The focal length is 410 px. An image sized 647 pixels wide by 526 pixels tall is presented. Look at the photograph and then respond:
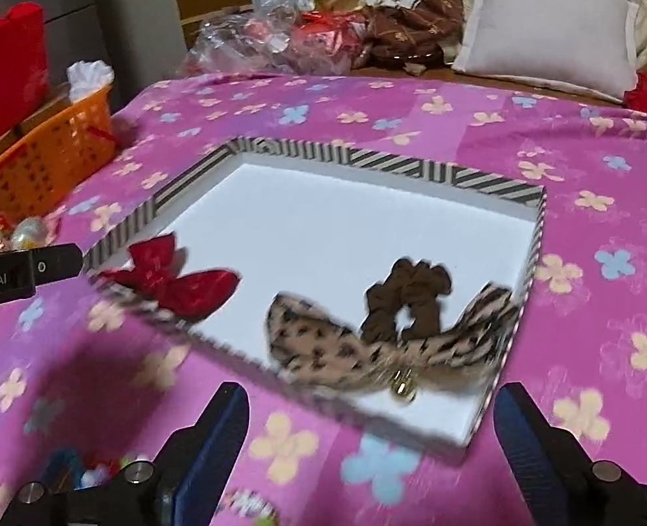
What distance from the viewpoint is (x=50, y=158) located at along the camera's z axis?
1.563 feet

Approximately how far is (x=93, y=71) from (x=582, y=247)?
2.266 feet

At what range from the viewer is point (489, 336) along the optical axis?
202 millimetres

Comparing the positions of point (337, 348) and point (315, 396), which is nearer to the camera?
point (315, 396)

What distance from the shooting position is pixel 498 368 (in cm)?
17.5

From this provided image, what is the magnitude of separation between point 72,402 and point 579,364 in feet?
1.120

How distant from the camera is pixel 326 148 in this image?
38.2 cm

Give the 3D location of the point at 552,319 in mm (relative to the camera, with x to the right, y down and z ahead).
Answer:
(149, 36, 235)

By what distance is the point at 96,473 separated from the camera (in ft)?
0.600

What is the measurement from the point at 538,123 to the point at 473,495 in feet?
1.382

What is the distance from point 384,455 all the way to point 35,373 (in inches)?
11.08

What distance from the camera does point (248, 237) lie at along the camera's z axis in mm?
346

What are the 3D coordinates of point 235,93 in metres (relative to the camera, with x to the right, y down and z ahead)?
(-0.174, -0.326, 0.727)

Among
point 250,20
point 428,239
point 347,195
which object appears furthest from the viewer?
point 250,20

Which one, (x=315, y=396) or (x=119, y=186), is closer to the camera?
(x=315, y=396)

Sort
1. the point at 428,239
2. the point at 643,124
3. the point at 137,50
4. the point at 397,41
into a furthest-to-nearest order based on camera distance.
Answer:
the point at 137,50
the point at 397,41
the point at 643,124
the point at 428,239

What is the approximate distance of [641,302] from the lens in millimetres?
229

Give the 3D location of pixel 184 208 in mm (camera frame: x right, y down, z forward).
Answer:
(-142, -56, 396)

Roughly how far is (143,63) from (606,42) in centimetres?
163.7

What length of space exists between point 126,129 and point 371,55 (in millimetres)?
550

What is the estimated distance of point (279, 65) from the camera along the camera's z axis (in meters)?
0.846

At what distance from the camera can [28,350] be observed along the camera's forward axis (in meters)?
0.288

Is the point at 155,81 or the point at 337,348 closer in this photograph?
the point at 337,348
